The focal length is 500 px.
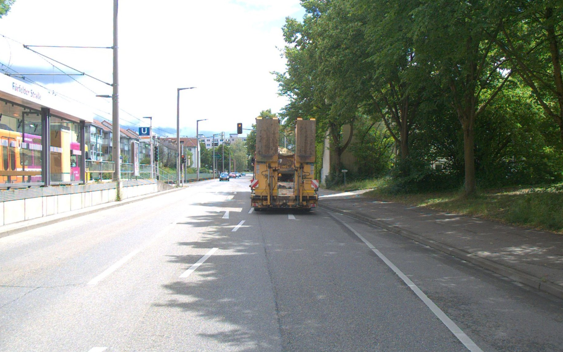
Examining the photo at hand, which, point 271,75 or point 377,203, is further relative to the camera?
point 271,75

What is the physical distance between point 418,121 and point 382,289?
20.4 meters

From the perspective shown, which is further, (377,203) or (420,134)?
(420,134)

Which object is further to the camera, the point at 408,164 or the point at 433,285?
the point at 408,164

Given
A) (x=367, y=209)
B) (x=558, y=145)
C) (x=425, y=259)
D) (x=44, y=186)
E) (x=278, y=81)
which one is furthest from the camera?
(x=278, y=81)

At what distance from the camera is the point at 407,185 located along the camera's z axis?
2587 cm

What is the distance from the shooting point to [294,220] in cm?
1687

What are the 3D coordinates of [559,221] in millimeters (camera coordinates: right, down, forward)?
(6612, 1040, 11717)

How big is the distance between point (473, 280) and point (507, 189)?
16.7 meters

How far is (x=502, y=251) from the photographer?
928 cm

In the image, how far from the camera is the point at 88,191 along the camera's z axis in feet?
62.5

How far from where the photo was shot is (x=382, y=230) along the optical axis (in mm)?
13992

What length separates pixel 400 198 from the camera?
2410 centimetres

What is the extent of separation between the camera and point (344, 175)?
40161 mm

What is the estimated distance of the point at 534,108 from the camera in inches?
861

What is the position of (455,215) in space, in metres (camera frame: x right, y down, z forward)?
(5.54, 1.20, 15.69)

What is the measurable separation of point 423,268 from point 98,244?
6655mm

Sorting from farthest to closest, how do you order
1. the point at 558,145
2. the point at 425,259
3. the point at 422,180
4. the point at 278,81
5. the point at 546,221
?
the point at 278,81, the point at 422,180, the point at 558,145, the point at 546,221, the point at 425,259

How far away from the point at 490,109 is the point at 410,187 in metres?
5.89

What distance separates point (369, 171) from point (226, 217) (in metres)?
24.4

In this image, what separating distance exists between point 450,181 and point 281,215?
1071 cm

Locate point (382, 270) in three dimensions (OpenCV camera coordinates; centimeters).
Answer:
(166, 148, 817)

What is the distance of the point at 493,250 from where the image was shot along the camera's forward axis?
9371 millimetres
